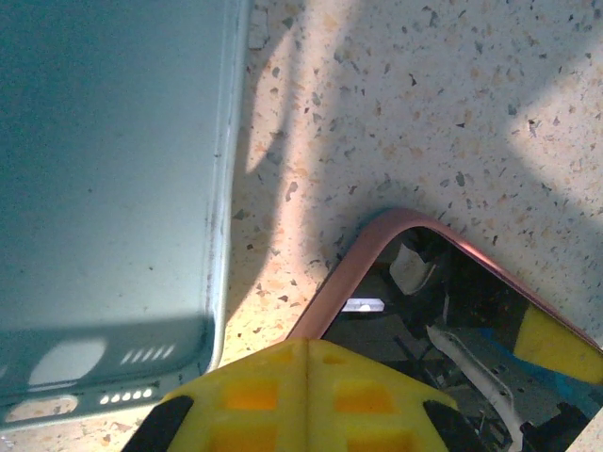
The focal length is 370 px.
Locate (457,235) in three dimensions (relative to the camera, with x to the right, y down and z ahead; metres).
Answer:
(0.045, 0.003, 0.105)

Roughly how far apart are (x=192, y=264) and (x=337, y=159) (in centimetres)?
4.4

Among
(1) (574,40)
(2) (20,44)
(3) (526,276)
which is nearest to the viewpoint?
(2) (20,44)

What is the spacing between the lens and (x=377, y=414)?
58 millimetres

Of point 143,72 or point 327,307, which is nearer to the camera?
point 143,72

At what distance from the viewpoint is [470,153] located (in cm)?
10.9

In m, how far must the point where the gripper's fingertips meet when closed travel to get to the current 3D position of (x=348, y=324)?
0.014

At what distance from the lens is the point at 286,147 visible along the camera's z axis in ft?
0.286

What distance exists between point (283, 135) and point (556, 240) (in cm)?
11.6

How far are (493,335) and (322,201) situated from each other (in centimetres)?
7.7

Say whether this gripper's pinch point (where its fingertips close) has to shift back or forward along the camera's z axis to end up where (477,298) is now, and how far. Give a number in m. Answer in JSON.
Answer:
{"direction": "forward", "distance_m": 0.021}

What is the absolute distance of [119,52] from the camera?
0.227 feet

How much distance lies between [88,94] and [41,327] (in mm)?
50

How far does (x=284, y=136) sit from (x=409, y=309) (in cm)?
6.0

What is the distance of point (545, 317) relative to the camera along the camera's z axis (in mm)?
127

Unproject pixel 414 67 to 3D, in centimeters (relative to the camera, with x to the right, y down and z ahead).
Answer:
(2.9, -4.1, 9.4)

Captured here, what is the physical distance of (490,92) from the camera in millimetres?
105

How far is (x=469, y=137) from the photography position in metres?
0.107

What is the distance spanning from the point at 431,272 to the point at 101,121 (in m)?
0.090

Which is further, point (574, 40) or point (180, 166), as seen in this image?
point (574, 40)

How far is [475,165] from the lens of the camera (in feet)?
0.364

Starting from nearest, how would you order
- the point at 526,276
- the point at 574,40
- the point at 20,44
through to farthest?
the point at 20,44 < the point at 574,40 < the point at 526,276

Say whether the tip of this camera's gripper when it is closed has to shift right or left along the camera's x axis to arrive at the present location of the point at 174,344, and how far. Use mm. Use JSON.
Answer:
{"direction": "left", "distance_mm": 32}

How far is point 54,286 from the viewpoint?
0.251 ft

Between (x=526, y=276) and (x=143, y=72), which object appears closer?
(x=143, y=72)

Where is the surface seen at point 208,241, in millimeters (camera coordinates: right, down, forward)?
(-22, 4, 86)

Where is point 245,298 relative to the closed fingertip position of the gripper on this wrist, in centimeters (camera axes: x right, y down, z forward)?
(-1.6, -1.6, 0.1)
